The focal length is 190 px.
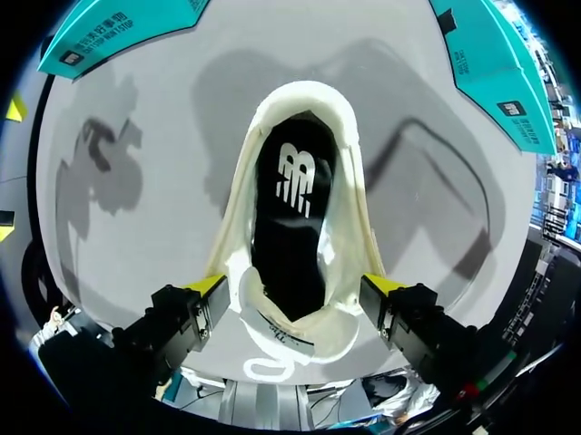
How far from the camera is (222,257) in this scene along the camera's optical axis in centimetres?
10.6

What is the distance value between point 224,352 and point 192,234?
224 millimetres

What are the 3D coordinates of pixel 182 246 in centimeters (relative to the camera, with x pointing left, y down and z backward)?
(13.4, 4.5, -20.6)

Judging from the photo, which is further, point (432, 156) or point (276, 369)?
point (276, 369)

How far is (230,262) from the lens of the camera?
0.366ft

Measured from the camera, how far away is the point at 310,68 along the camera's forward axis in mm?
171

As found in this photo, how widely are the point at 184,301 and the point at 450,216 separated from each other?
1.067 feet

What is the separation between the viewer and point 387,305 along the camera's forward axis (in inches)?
2.82

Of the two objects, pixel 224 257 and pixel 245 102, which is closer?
pixel 224 257

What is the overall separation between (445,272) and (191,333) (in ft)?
1.183

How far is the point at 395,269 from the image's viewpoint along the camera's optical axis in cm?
23.0

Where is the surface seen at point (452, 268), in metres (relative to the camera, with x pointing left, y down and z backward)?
(-0.285, 0.106, -0.242)

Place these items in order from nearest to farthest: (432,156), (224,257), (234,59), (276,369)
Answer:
1. (224,257)
2. (234,59)
3. (432,156)
4. (276,369)

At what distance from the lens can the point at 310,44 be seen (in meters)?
0.164

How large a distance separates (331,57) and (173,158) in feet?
0.709

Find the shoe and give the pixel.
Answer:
(308, 99)

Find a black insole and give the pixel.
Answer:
(290, 218)

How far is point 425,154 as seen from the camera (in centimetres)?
19.8

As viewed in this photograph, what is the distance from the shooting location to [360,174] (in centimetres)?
10.5
